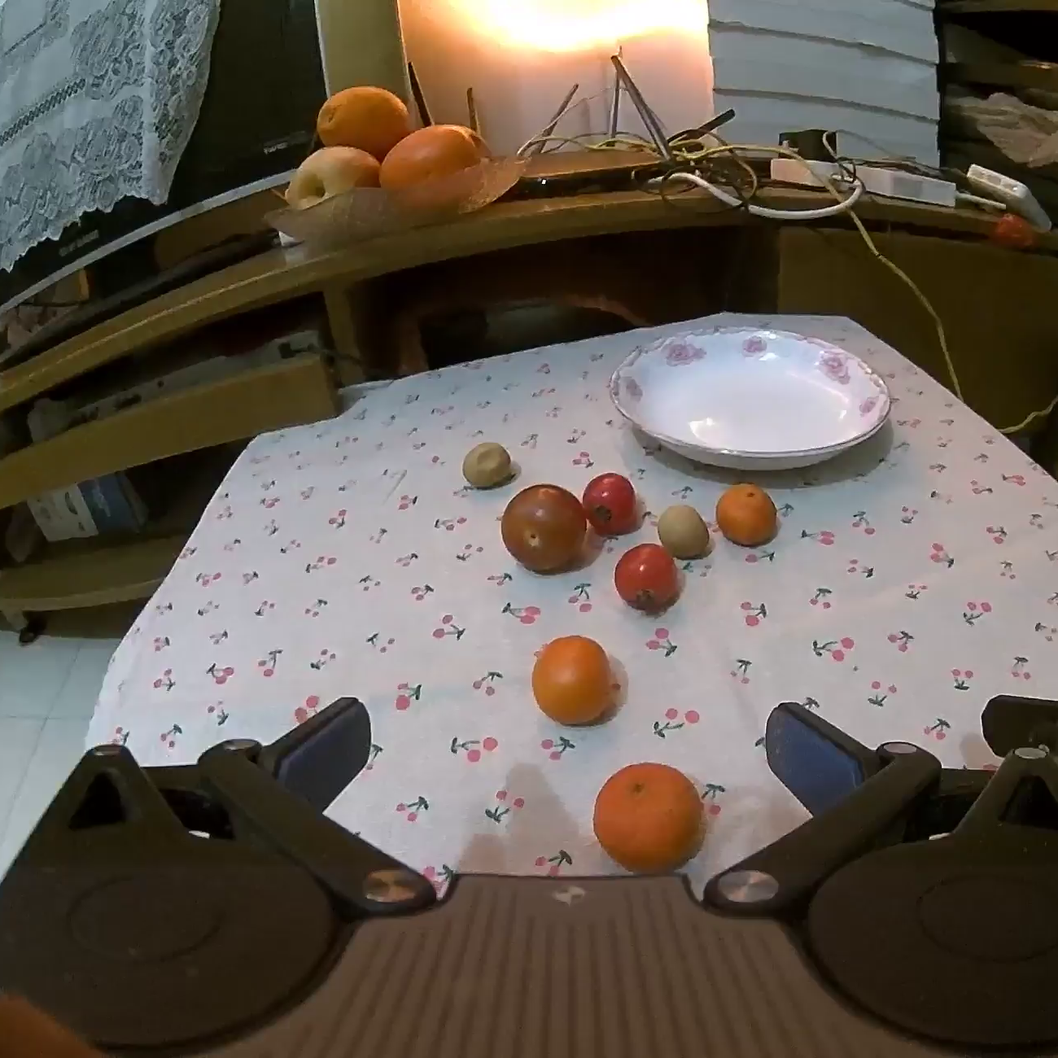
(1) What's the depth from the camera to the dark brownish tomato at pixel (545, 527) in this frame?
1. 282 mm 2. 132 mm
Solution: 1.
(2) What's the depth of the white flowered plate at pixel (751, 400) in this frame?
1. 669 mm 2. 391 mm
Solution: 2.
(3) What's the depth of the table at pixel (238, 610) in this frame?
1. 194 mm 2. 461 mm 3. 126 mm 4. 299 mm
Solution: 4.
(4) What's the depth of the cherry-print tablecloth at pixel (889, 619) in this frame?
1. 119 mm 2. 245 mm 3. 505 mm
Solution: 2.
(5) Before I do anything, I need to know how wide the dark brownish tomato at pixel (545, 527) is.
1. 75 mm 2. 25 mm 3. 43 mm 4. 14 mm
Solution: 3.
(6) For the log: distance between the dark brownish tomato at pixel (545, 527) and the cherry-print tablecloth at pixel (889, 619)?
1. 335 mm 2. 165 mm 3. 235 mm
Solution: 2.
